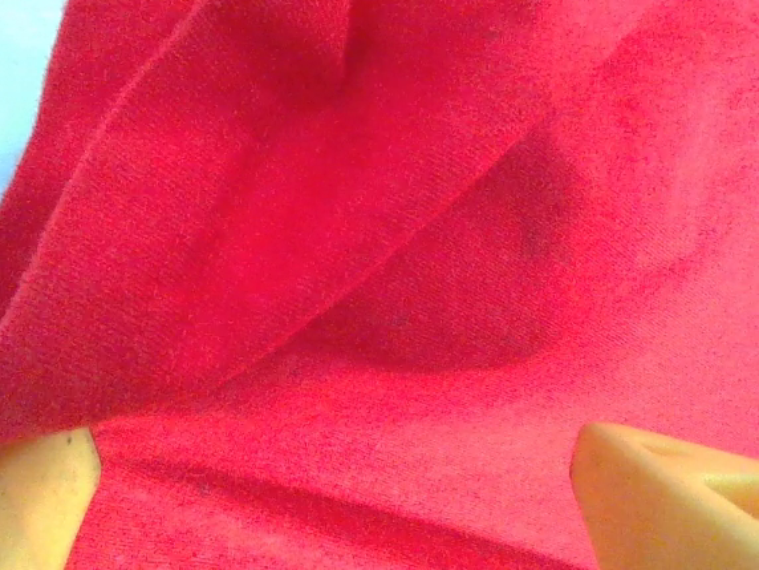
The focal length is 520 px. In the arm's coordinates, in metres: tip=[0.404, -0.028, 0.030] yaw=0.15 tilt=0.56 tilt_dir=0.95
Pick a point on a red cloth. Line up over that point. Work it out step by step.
Red cloth: at (370, 211)
Where the gripper would land: (302, 419)
Gap right in the picture ≈ 0.008 m
Gap up in the picture ≈ 0.041 m
Picture right, in the arm's axes = (cos(yaw), sin(yaw)) = (cos(0.15), sin(0.15)) = (0.989, 0.149)
Picture up, in the arm's axes = (-sin(yaw), cos(yaw)) = (-0.149, 0.989)
Move = gap right × picture right + gap up × picture up = 0.008 × (0.989, 0.149) + 0.041 × (-0.149, 0.989) = (0.002, 0.042) m
Target = tip + move = (0.404, -0.028) + (0.002, 0.042) = (0.406, 0.014) m
Length of the move = √(0.002² + 0.042²) = 0.042 m
Lined up before the move (within 0.02 m)? 0.042 ≥ 0.02, so no
